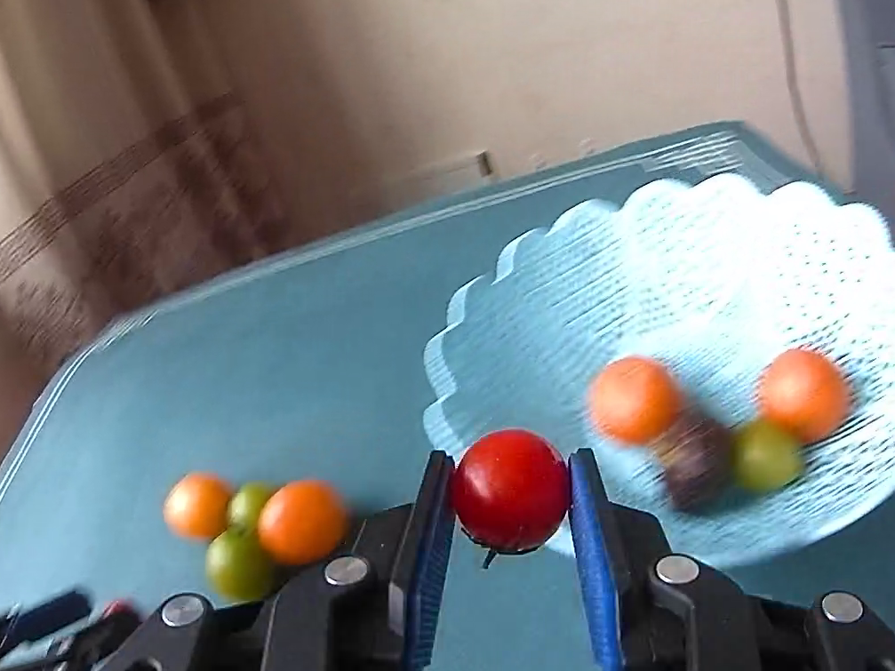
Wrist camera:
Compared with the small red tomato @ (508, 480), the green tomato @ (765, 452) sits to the right in the photo.
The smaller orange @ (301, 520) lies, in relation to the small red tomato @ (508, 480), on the left side of it in the image.
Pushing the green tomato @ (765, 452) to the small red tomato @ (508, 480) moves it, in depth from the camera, closer
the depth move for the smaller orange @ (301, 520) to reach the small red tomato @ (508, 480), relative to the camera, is closer
